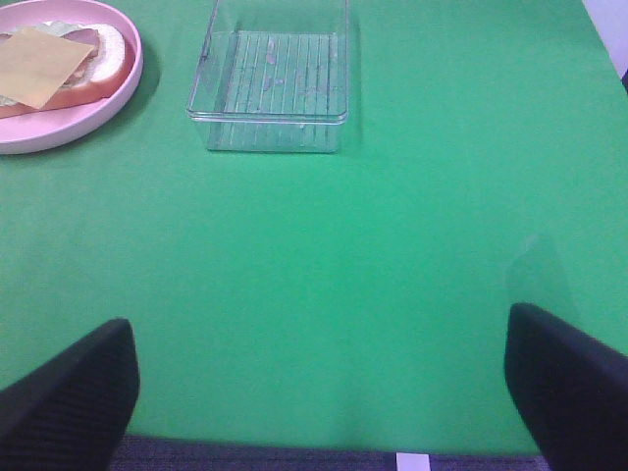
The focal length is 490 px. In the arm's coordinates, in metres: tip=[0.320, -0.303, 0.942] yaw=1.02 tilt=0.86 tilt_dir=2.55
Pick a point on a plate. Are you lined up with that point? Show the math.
Plate: at (59, 132)
Where the gripper would land if lowered vertically: (292, 431)
Error right in the image ≈ -0.196 m
Error up in the image ≈ 0.232 m
Image right, in the arm's axes = (cos(yaw), sin(yaw)) = (cos(1.02), sin(1.02)) = (0.523, 0.852)
Image up, in the arm's axes = (-sin(yaw), cos(yaw)) = (-0.852, 0.523)
Move = error right × image right + error up × image up = -0.196 × (0.523, 0.852) + 0.232 × (-0.852, 0.523) = (-0.300, -0.046) m
Goal = tip + move = (0.320, -0.303) + (-0.300, -0.046) = (0.020, -0.349) m
Length of the move = √((-0.300)² + (-0.046)²) = 0.304 m
Lined up (within 0.02 m)? 0.304 ≥ 0.02, so no
